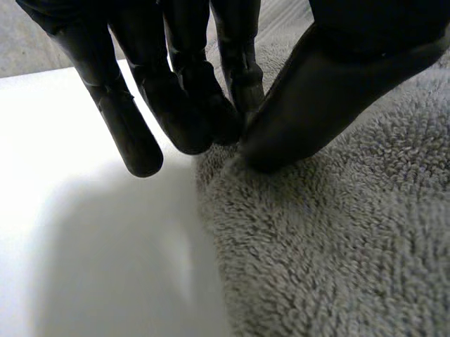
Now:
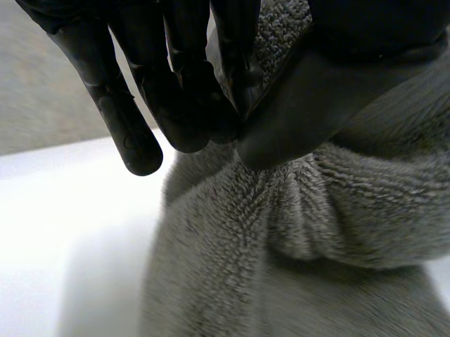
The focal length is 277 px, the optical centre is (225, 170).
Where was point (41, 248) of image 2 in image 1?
out of view
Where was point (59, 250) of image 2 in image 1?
out of view
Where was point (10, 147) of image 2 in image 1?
out of view
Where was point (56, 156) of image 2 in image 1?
out of view
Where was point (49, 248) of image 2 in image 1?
out of view
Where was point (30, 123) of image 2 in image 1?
out of view
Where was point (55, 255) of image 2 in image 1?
out of view
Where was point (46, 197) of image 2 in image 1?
out of view
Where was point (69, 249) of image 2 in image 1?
out of view
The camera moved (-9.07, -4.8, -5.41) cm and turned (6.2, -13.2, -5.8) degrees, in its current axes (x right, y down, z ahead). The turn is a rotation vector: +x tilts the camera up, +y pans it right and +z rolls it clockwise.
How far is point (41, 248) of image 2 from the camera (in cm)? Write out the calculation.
Same point in image 1: out of view, so can't triangulate
Depth ≈ 25.8 cm
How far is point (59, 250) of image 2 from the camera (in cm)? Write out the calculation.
Same point in image 1: out of view, so can't triangulate
Depth ≈ 25.3 cm
